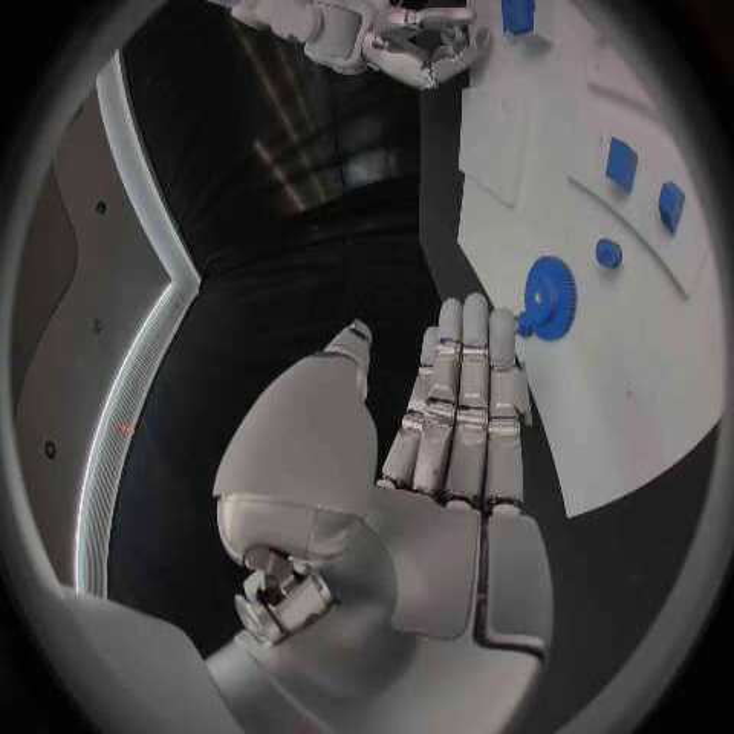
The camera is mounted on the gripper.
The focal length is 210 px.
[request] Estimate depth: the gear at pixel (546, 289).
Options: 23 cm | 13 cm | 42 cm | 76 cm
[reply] 13 cm
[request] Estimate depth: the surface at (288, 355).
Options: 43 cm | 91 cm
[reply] 91 cm
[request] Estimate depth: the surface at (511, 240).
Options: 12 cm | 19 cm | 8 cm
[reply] 19 cm
